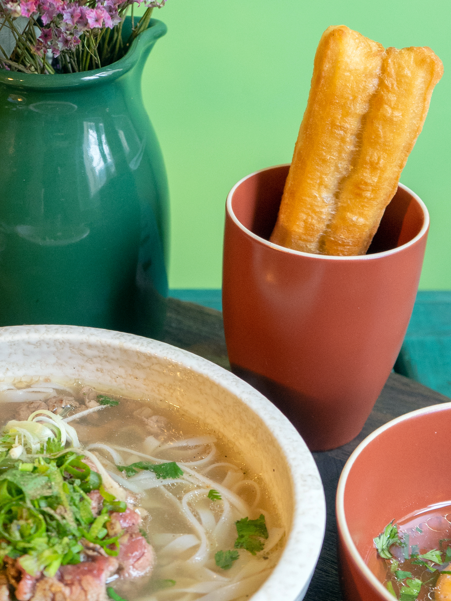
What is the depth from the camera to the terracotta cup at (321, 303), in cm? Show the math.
Opposite edges: (285, 165), (287, 416)
True size across the view ≈ 10.8 cm
Size in pixels = √((287 − 285)² + (416 − 165)²) = 251 px
Focal length ≈ 1370 px
Depth = focal length × true size / size in pixels = 1370 × 10.8 / 251 = 58.9 cm
